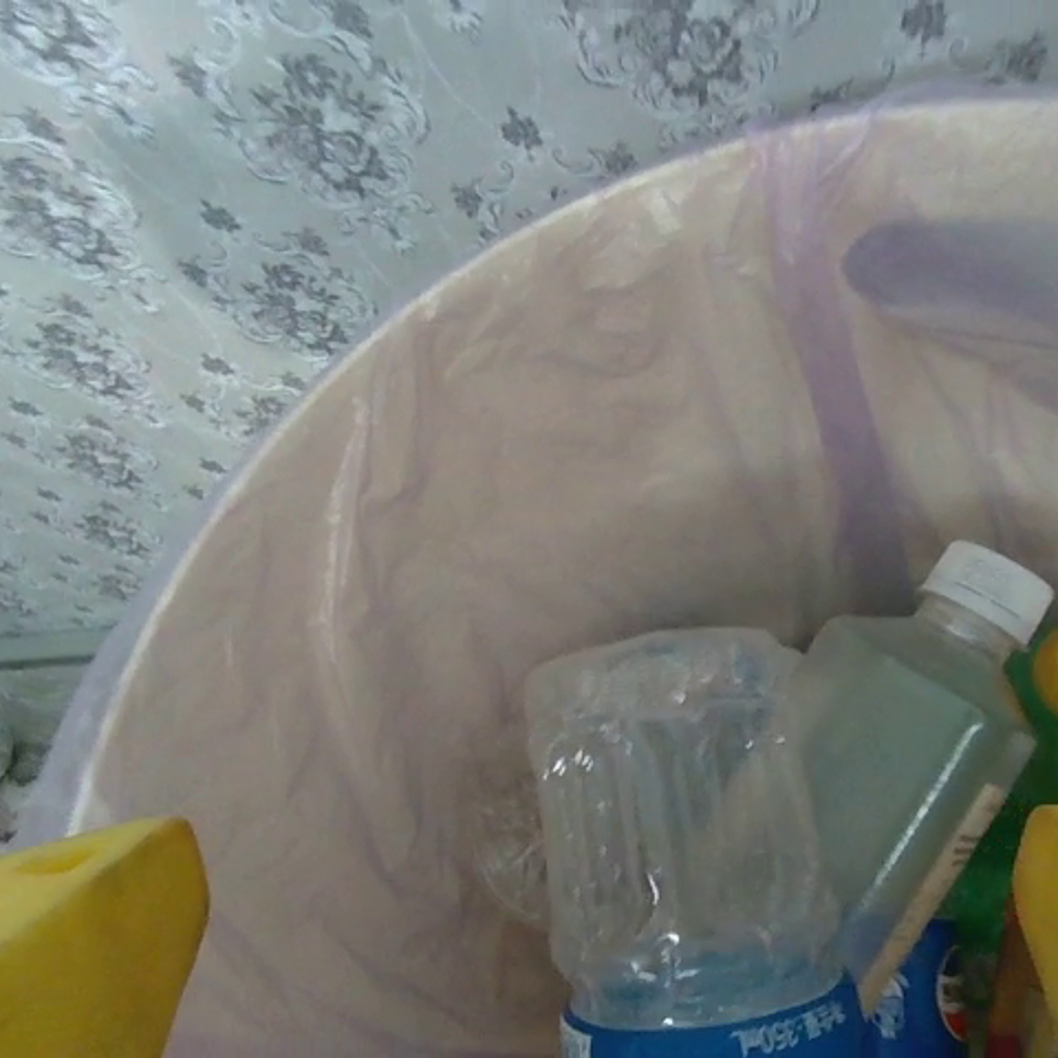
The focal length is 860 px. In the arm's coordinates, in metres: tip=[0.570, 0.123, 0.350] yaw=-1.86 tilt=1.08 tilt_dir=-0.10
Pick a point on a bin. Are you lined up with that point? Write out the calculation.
Bin: at (823, 351)
Spot straight below the gripper: (778, 972)
Gap right in the image ≈ 0.034 m
Gap up in the image ≈ 0.142 m
Image right, in the arm's axes = (cos(yaw), sin(yaw)) = (cos(-1.86), sin(-1.86)) = (-0.285, -0.958)
Image up, in the arm's axes = (-sin(yaw), cos(yaw)) = (0.958, -0.285)
Move = gap right · image right + gap up · image up = 0.034 · (-0.285, -0.958) + 0.142 · (0.958, -0.285) = (0.126, -0.073) m
Target = tip + move = (0.570, 0.123) + (0.126, -0.073) = (0.696, 0.050) m
Length of the move = √(0.126² + (-0.073)²) = 0.146 m
Lined up (within 0.02 m)? 0.146 ≥ 0.02, so no
